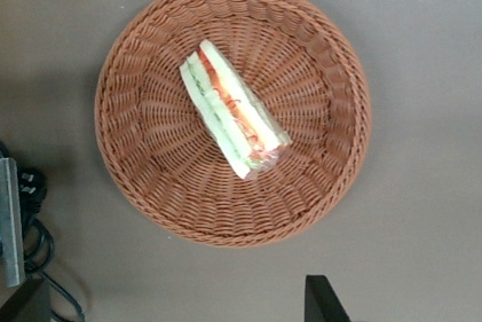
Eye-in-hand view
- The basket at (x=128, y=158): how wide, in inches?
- about 11.5 in
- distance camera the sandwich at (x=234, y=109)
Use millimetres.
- about 424 mm
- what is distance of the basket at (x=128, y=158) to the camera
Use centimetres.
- about 50.2 cm
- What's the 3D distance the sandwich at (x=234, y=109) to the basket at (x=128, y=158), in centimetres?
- about 15.4 cm
